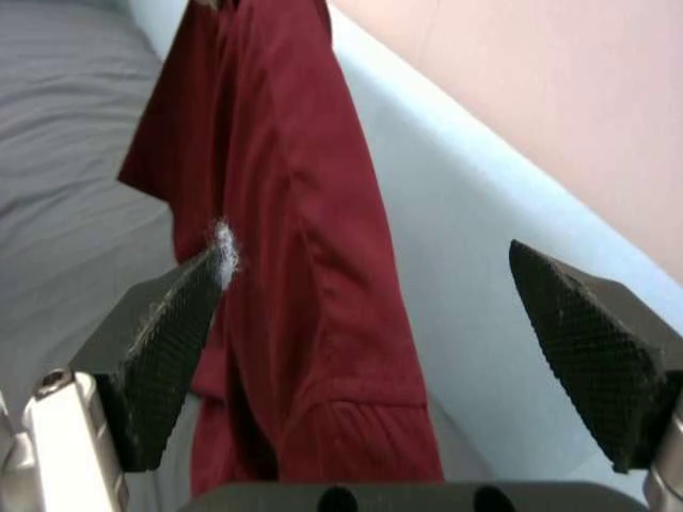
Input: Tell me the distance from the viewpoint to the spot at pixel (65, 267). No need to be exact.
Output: About 60 centimeters.
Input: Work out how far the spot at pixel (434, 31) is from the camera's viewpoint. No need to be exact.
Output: About 68 centimeters.
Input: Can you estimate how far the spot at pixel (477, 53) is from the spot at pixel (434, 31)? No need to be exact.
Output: About 9 centimeters.
